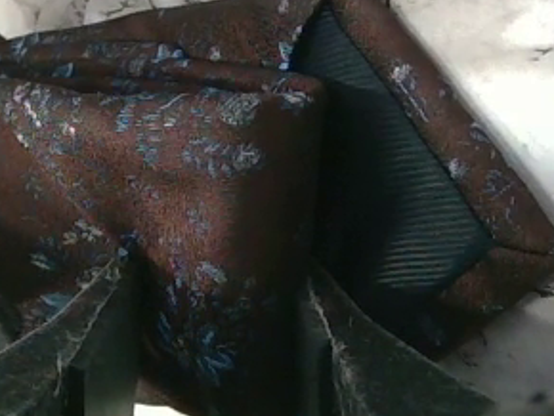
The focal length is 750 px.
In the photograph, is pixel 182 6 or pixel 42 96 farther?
pixel 182 6

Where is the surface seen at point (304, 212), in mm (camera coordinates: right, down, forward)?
(4, 1, 122)

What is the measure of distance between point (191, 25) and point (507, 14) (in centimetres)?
6.6

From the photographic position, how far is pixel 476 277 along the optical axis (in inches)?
4.45

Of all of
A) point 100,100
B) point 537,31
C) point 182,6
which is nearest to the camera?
point 537,31

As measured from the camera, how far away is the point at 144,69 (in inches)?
5.38

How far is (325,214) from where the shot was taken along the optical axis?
0.135 metres

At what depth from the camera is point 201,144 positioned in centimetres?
11.5

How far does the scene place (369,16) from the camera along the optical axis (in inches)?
4.74

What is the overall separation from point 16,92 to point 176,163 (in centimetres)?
3.7

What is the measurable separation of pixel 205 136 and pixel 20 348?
0.134ft

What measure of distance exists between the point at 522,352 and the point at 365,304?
0.089 feet

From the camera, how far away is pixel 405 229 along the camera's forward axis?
120 millimetres

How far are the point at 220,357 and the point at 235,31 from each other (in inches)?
2.36

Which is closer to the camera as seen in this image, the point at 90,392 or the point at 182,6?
the point at 90,392

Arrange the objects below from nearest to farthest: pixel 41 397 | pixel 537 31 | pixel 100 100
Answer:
pixel 41 397, pixel 537 31, pixel 100 100

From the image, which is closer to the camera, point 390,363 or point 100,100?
point 390,363

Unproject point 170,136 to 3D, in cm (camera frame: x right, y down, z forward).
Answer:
(-1.7, -1.1, 11.8)

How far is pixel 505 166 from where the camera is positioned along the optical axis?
0.358 ft

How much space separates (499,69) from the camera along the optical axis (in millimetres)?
107

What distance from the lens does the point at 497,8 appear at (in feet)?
0.346

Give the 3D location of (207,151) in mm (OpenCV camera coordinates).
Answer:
(-11, -9, 115)

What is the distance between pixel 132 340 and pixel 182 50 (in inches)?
2.28
